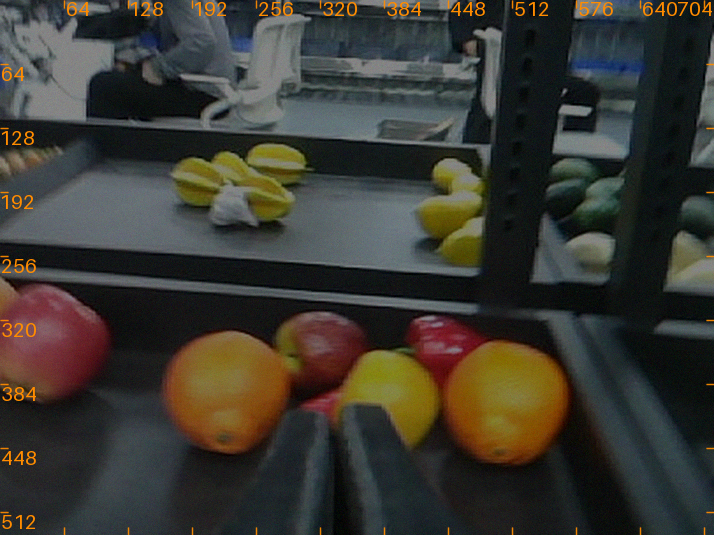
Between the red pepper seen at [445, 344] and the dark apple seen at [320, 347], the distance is 0.109 m.
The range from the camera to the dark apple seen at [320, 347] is 0.734 m.
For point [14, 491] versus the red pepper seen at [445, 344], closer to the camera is point [14, 491].
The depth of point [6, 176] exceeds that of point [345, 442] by 1.247 m.
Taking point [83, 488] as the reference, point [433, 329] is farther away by 0.156 m.
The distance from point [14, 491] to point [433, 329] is 0.360 m.
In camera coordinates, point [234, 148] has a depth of 1.559 m.
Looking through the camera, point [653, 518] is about 0.519 m away.
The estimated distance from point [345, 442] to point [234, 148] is 1.487 m.
